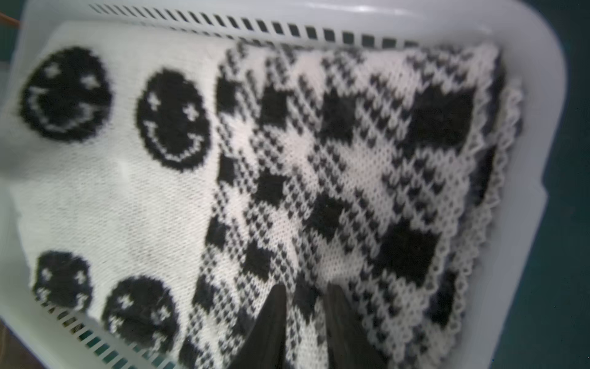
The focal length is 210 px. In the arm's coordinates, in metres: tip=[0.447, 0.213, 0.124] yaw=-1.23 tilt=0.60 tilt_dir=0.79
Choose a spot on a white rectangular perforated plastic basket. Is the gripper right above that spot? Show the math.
White rectangular perforated plastic basket: at (66, 340)
Spot straight below the gripper: (309, 296)
Gap right in the image ≈ -0.191 m
Gap up in the image ≈ -0.057 m
Image right, in the arm's axes = (cos(yaw), sin(yaw)) = (cos(-1.23), sin(-1.23)) = (0.334, -0.942)
Image up, in the arm's axes = (-sin(yaw), cos(yaw)) = (0.942, 0.334)
Move = gap right × image right + gap up × image up = -0.191 × (0.334, -0.942) + (-0.057) × (0.942, 0.334) = (-0.117, 0.161) m
New position = tip + move = (0.447, 0.213) + (-0.117, 0.161) = (0.330, 0.374) m
Length of the move = √((-0.117)² + 0.161²) = 0.199 m
Lined up (within 0.02 m)? 0.199 ≥ 0.02, so no
